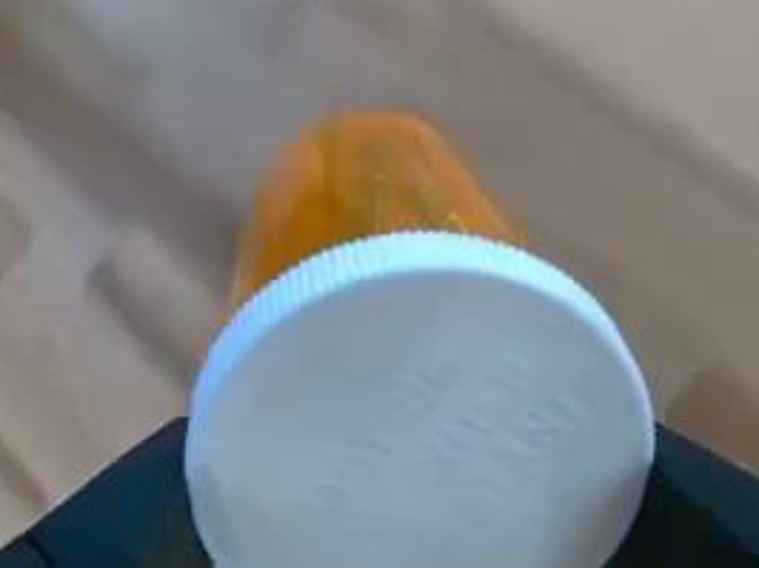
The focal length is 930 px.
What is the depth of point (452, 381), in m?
0.08
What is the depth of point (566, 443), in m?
0.09
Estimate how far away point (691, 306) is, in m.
0.38
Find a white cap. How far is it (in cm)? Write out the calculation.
Location: (423, 435)
Opposite edges: (189, 440), (651, 440)
Size in pixels = 651 - 189 = 462 px
Real size ≈ 4.4 cm
Distance = focal length · real size / size in pixels = 930 · 4.4 / 462 = 8.9 cm
